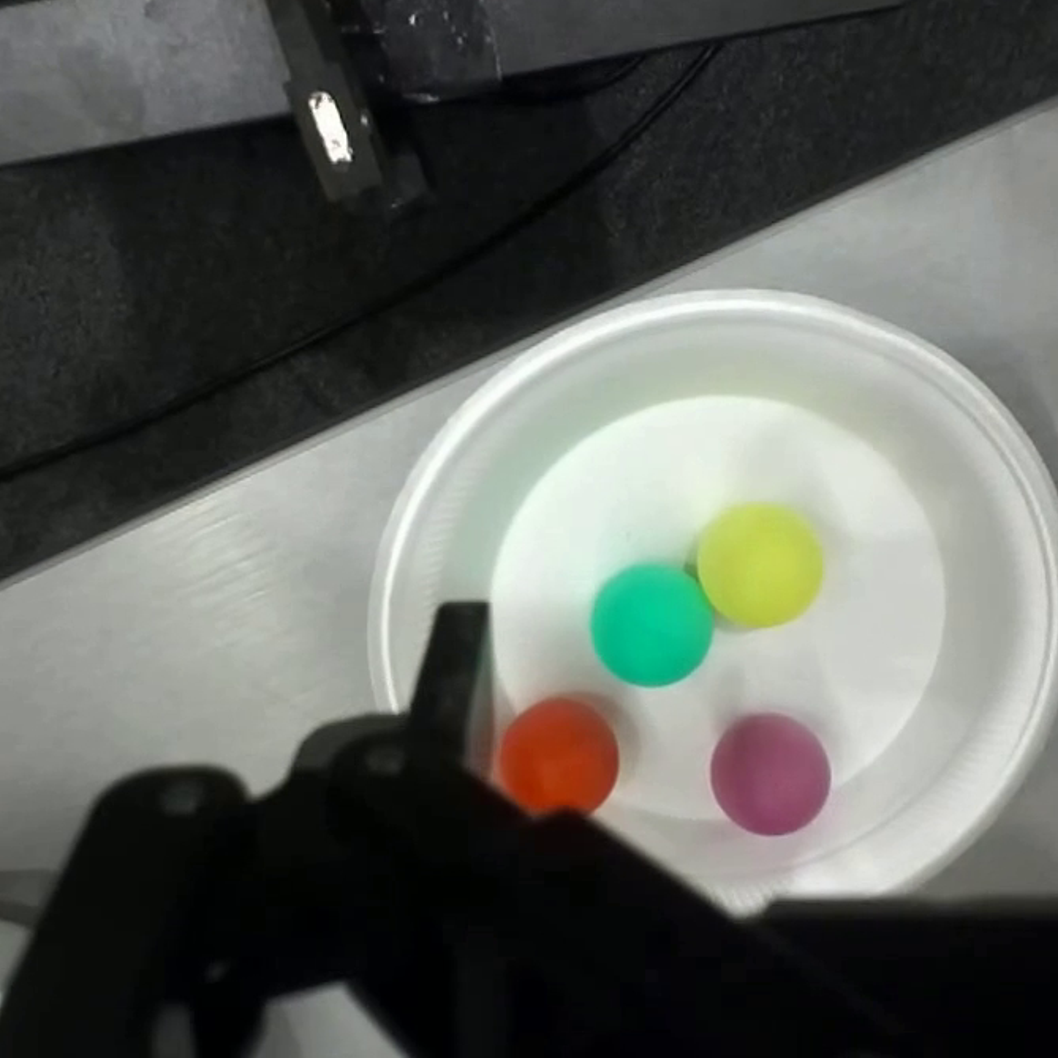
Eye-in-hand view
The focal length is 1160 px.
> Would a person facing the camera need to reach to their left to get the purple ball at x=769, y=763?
yes
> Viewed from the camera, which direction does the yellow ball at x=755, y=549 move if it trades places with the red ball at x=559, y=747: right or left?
left
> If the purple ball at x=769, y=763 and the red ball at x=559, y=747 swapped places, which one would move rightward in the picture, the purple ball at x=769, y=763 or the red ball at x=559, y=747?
the red ball
